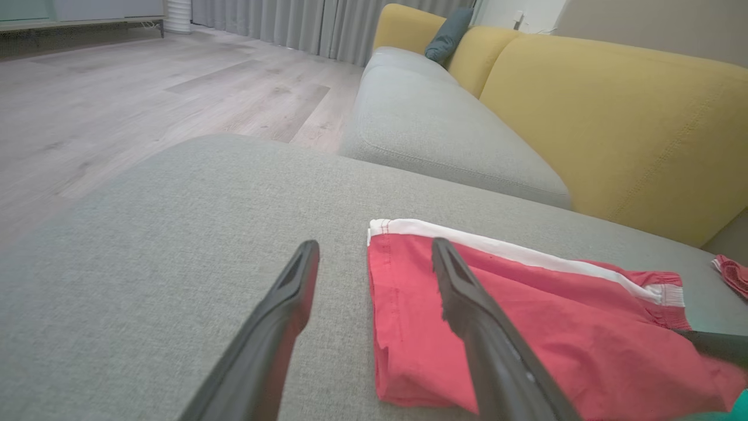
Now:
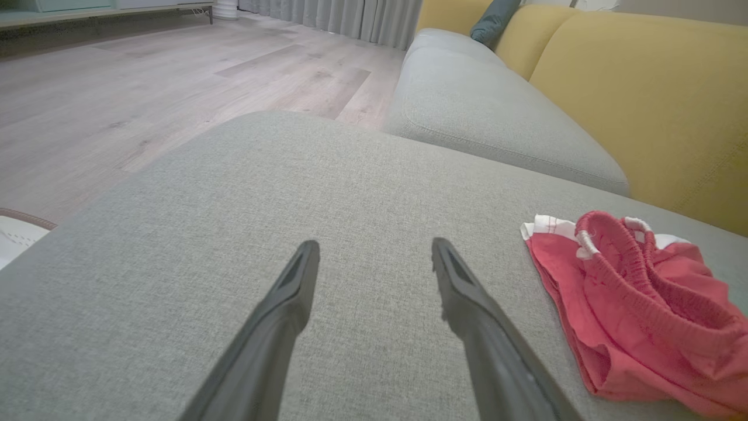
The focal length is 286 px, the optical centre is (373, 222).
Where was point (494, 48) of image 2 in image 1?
[447, 66]
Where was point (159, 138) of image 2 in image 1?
[102, 160]
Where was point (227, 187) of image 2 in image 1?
[164, 224]
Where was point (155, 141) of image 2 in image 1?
[97, 162]
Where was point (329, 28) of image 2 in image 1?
[288, 43]
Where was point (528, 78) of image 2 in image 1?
[478, 96]
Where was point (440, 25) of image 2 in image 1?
[396, 44]
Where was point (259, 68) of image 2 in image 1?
[214, 83]
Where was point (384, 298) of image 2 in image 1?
[328, 335]
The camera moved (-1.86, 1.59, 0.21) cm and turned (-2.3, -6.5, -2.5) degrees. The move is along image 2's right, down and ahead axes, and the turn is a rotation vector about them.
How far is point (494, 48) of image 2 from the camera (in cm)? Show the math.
Same point in image 1: (447, 66)
Lens distortion: small
With the camera's turn undone = (447, 66) rotated by (2.3, 6.5, 2.5) degrees = (493, 49)
Shift in x = 493 - 494 = -1 px, too small to triangulate
Depth: about 206.8 cm
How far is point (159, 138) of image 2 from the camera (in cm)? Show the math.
Same point in image 1: (102, 160)
Lens distortion: too large to triangulate
Depth: about 94.0 cm
